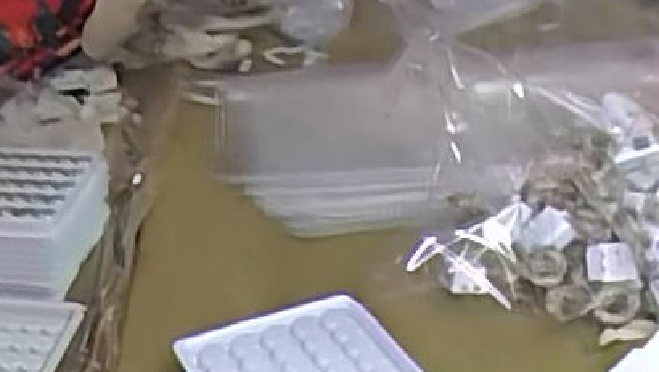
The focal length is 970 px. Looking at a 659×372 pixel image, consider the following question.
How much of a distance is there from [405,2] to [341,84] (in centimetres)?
32.3

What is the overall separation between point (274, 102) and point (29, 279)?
0.231 metres

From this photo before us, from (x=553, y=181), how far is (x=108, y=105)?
0.385 metres

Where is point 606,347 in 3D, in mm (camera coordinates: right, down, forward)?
(130, 75, 463)

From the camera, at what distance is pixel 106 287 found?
1.865 feet

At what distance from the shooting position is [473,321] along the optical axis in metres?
0.479

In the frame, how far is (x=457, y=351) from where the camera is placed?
1.545 ft

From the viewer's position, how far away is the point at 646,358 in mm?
446

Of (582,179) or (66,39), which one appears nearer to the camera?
(582,179)

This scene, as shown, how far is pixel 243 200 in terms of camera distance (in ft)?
1.919

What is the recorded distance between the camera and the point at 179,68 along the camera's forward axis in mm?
763

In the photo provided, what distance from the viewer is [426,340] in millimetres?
477

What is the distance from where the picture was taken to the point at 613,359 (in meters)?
0.452

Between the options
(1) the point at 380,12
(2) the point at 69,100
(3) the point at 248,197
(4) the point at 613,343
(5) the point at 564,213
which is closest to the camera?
(4) the point at 613,343

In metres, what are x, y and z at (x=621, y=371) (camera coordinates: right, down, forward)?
(0.131, 0.082, 0.441)

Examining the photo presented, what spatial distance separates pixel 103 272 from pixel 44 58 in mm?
261

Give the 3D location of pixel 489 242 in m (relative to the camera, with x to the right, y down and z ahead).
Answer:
(0.079, 0.028, 0.481)

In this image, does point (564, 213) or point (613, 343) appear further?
point (564, 213)

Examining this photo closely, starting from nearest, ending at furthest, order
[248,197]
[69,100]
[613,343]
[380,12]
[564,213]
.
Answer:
1. [613,343]
2. [564,213]
3. [248,197]
4. [69,100]
5. [380,12]

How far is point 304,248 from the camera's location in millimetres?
551

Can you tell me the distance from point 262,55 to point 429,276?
0.346 m

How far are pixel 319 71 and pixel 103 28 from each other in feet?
0.751
